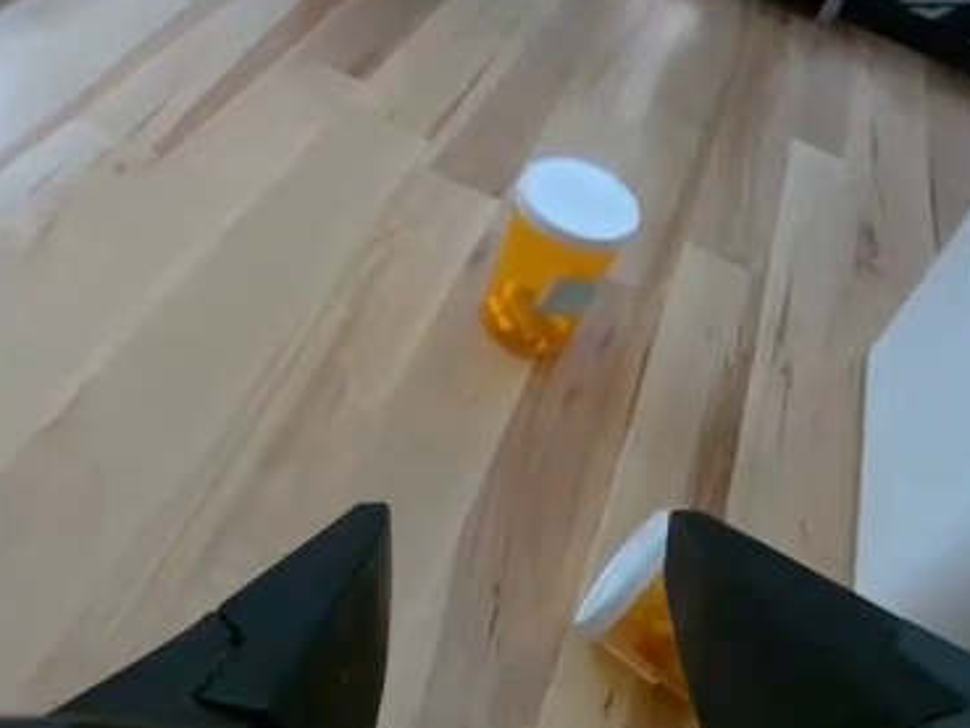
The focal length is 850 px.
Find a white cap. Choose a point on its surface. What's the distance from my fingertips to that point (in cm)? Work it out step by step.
Where the fingertips would meet: at (543, 555), depth ~ 11.0 cm
White cap: at (577, 203), depth ~ 30.4 cm
Ahead = object depth - fingertip depth = 30.4 - 11.0 = 19.4 cm
Right of the fingertips ~ 3.0 cm
Down from the fingertips ~ -9.2 cm
Distance = sqrt(ahead**2 + right**2 + down**2) = sqrt(19.4**2 + 3.0**2 + (-9.2)**2) = 21.7 cm
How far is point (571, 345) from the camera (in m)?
0.351
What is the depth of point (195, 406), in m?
0.289
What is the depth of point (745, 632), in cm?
8.2
